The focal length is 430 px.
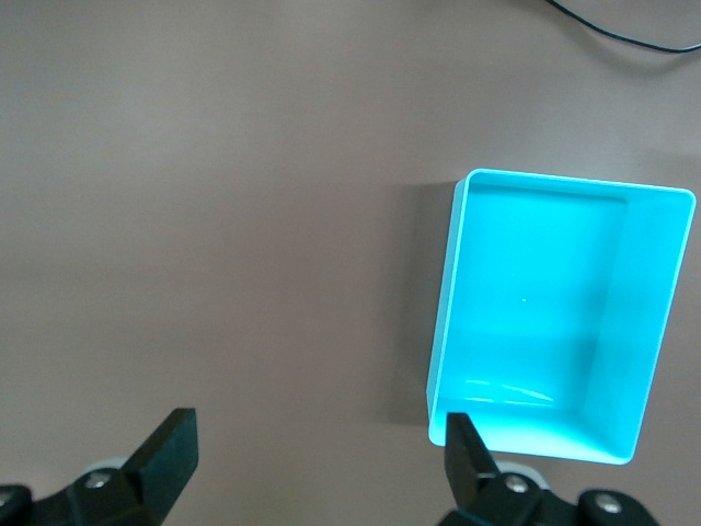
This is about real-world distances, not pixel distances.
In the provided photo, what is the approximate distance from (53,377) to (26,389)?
4.6cm

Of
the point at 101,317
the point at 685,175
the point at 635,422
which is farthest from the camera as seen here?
the point at 101,317

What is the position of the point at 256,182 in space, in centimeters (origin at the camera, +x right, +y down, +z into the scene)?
(-12.4, -10.6, 54.7)

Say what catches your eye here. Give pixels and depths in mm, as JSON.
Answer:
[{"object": "cyan bin", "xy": [559, 312], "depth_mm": 566}]

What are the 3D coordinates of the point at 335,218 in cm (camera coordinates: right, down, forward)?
(-2.3, -6.0, 55.2)

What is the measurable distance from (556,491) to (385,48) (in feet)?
2.151

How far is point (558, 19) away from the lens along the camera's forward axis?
0.499 m

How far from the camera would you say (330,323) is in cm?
57.9

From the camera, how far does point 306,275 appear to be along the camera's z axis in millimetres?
568

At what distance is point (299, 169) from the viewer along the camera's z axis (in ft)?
1.780

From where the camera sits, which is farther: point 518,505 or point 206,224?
point 206,224

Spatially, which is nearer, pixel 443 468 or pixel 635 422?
pixel 635 422

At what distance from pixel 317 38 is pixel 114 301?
0.441 meters

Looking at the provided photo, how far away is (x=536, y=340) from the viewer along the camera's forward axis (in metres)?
0.574

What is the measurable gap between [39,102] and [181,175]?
0.201m

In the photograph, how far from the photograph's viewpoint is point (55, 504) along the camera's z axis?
102 millimetres

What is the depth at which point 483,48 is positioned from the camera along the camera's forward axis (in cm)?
50.8

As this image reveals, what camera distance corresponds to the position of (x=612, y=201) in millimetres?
534
